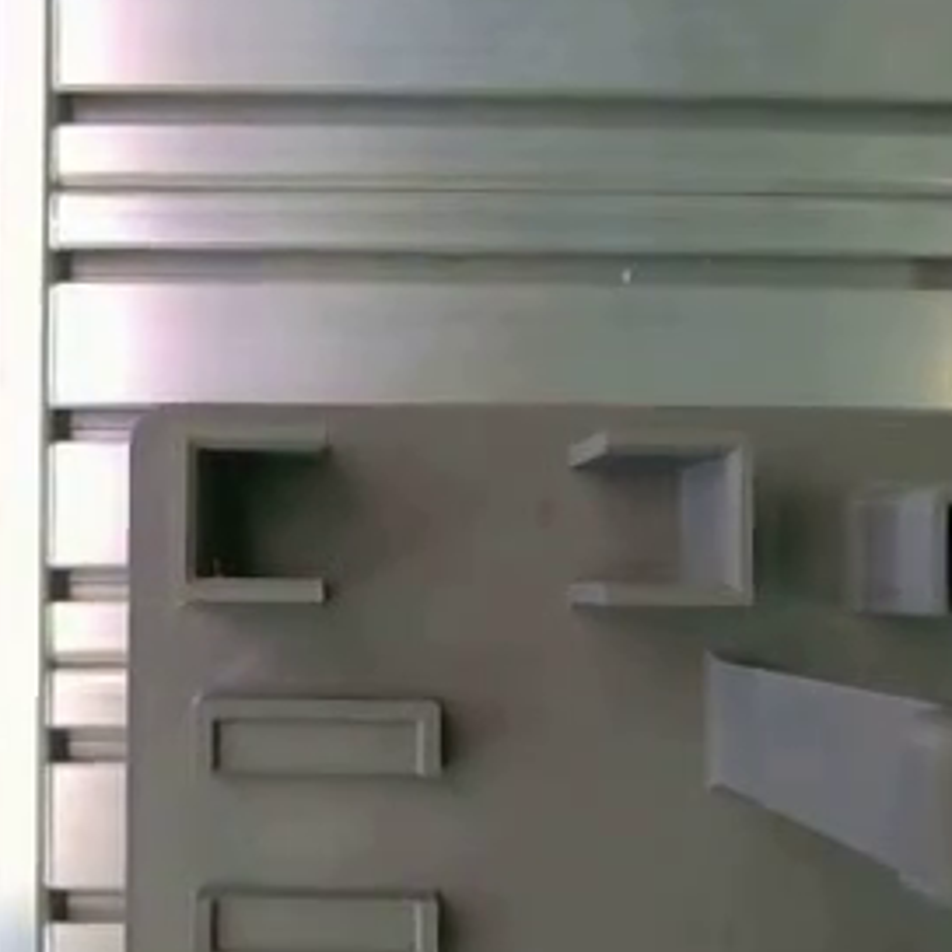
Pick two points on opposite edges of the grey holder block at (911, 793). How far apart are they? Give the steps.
True span ≈ 2.7 cm
Edges: (898, 873), (926, 704)
Apparent span = sqrt((926 - 898)^2 + (873 - 704)^2) = 171 px
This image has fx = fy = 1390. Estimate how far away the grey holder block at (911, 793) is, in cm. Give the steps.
Distance = focal length * true span / apparent span = 1390 * 2.7 / 171 = 21.9 cm
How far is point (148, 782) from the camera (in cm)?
33.7
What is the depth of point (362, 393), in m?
0.346
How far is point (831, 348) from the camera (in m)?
0.347
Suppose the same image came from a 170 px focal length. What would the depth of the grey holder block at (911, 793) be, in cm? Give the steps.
Distance = focal length * true span / apparent span = 170 * 2.7 / 171 = 2.7 cm
